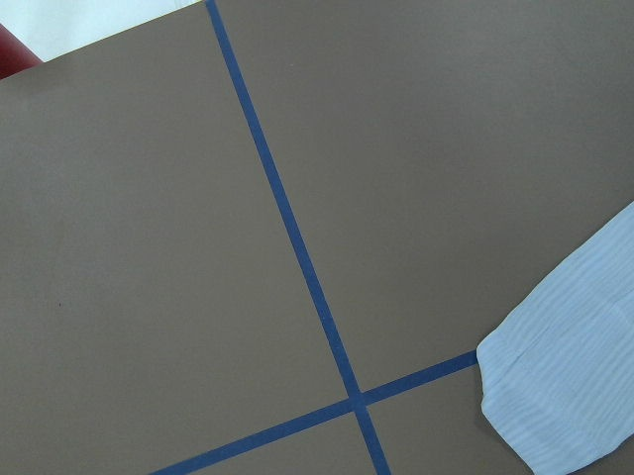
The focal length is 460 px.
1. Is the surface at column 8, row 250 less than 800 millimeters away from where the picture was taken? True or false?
True.
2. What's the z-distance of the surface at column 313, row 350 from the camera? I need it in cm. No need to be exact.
36 centimeters.
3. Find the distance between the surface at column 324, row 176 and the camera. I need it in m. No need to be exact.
0.39 meters.
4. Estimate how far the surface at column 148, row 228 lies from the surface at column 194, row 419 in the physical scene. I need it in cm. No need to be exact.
16 centimeters.
